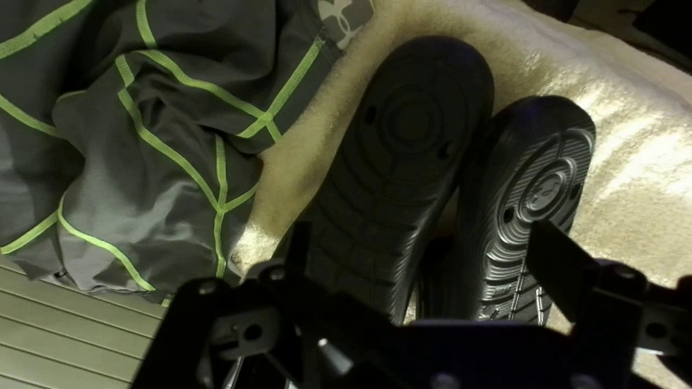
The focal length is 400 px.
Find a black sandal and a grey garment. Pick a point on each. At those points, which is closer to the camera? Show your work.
Black sandal: pixel (400, 162), depth ≈ 24.6 cm
Grey garment: pixel (178, 184), depth ≈ 30.8 cm
Compare the depths: 24.6 < 30.8
Closer: black sandal
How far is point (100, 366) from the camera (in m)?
1.10
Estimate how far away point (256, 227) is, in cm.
34.7
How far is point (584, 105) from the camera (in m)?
0.27
